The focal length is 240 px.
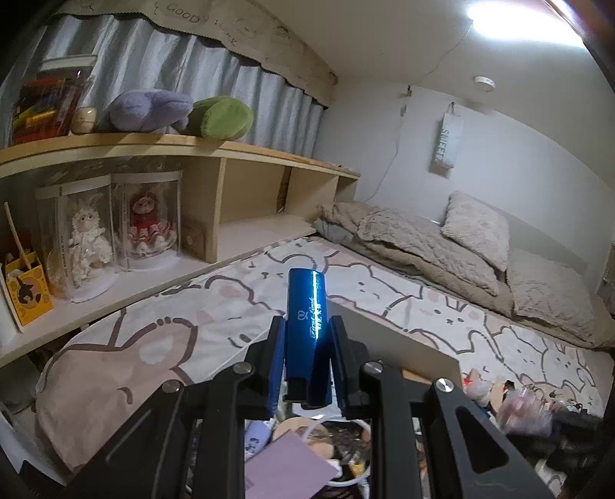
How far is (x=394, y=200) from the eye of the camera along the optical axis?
4.065 ft

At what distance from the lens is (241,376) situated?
0.235 feet

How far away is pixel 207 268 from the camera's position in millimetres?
507

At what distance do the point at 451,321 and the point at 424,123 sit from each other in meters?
1.060

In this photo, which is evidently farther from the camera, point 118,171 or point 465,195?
point 465,195

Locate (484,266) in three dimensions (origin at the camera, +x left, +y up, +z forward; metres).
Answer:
(-0.782, -0.015, 0.806)

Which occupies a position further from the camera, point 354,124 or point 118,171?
point 354,124

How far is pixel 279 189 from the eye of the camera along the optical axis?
109.4 centimetres

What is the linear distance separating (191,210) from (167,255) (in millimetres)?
118

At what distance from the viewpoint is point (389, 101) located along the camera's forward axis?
3.489ft

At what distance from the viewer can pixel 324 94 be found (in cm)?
112.2

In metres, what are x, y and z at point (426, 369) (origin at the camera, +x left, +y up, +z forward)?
(-0.186, -0.162, 0.298)

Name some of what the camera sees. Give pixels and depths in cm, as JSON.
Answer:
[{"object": "glossy dark-blue metal tube", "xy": [307, 307], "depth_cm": 12.1}]

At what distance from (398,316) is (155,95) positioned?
0.702 m

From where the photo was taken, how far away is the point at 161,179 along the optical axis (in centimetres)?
38.5

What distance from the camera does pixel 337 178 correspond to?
1024 mm

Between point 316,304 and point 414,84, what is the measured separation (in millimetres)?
1458

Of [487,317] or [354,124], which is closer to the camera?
[487,317]
